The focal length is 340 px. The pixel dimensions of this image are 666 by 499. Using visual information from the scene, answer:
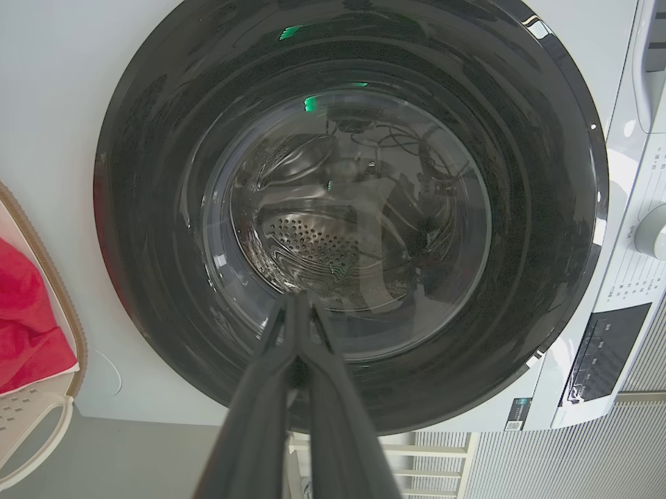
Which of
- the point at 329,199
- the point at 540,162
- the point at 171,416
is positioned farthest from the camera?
the point at 171,416

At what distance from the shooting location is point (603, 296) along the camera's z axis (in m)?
0.348

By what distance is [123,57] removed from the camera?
0.259 m

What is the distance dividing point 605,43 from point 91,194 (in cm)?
45.0

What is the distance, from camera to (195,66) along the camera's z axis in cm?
23.6

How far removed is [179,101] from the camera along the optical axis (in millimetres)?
250

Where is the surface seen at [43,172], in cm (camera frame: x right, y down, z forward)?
(-29.0, -7.7, 30.9)

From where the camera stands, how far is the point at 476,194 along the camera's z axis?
0.315 metres

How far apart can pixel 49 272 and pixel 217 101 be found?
0.254 m

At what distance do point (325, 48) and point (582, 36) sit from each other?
0.586ft

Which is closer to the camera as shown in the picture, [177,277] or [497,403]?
[177,277]

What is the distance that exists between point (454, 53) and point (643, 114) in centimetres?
15.3

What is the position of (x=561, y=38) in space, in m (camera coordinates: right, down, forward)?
(0.159, -0.147, 0.238)

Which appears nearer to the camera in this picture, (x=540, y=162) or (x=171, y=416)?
(x=540, y=162)

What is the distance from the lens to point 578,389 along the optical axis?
0.415 meters

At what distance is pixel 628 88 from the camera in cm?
25.1

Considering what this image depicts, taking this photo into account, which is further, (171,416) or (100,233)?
(171,416)

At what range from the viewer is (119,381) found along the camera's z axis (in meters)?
0.445

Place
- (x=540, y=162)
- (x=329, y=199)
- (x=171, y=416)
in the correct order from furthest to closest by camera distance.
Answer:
(x=171, y=416), (x=329, y=199), (x=540, y=162)

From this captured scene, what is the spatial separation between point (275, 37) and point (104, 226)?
0.745 ft

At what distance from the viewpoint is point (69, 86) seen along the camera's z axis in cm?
27.2

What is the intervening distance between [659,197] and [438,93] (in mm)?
208

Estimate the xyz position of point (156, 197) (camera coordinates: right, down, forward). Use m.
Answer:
(-0.158, -0.046, 0.291)
